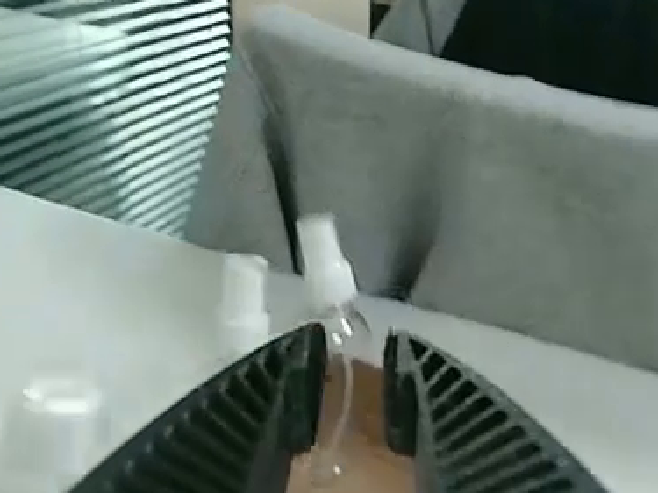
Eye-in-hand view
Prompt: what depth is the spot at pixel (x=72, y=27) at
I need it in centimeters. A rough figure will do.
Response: Estimated at 107 cm.

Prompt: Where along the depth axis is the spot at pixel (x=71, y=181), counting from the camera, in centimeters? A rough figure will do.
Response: 114 cm or so.

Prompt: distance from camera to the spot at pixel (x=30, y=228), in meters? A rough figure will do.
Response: 0.64 m.

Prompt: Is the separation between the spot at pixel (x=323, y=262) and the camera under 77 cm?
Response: yep

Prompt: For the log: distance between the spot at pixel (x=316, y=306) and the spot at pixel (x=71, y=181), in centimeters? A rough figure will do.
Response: About 87 cm.

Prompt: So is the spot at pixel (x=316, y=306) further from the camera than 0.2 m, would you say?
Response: yep

